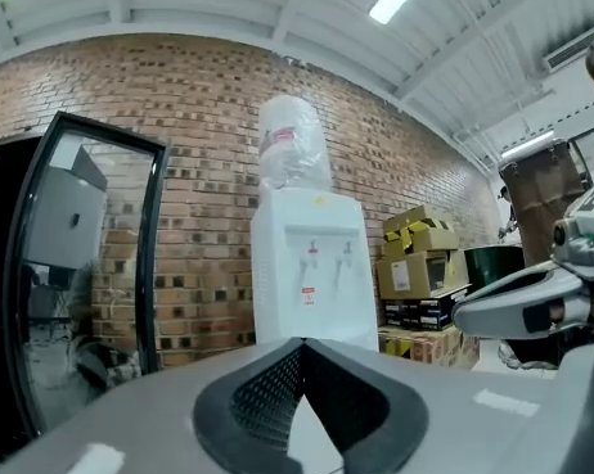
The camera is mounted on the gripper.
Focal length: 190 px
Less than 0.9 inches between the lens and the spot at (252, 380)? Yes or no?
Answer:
No
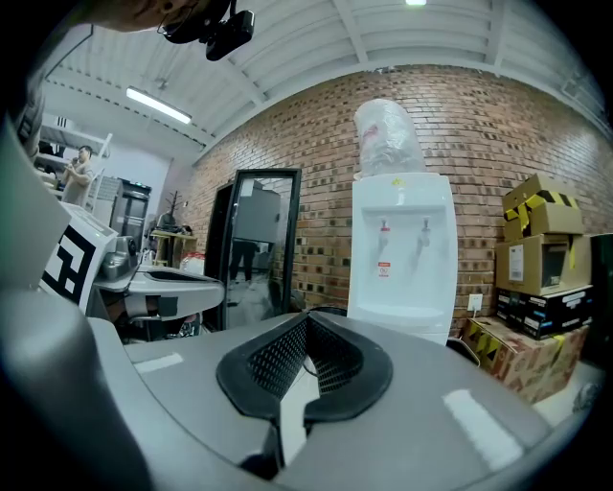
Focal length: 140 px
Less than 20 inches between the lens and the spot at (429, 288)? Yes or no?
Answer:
Yes
